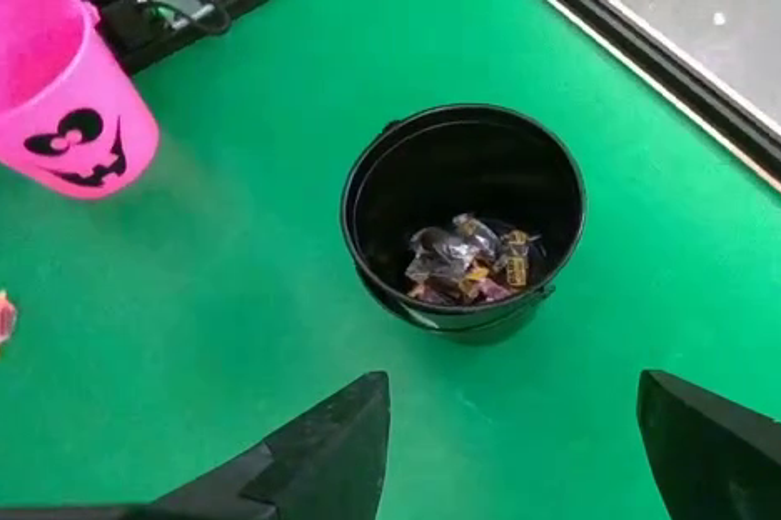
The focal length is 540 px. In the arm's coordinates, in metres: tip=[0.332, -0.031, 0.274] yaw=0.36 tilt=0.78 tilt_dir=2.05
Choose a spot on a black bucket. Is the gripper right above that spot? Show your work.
Black bucket: pixel (464, 159)
Where the gripper would land: (535, 495)
Gap right in the picture ≈ -0.041 m
Gap up in the picture ≈ 0.221 m
Picture right, in the arm's axes = (cos(yaw), sin(yaw)) = (cos(0.36), sin(0.36)) = (0.936, 0.352)
Picture up, in the arm's axes = (-sin(yaw), cos(yaw)) = (-0.352, 0.936)
Move = gap right * picture right + gap up * picture up = -0.041 * (0.936, 0.352) + 0.221 * (-0.352, 0.936) = (-0.116, 0.192) m
Target = tip + move = (0.332, -0.031) + (-0.116, 0.192) = (0.216, 0.161) m
Length of the move = sqrt((-0.116)^2 + 0.192^2) = 0.224 m
Lined up (within 0.02 m)? 0.224 >= 0.02, so no
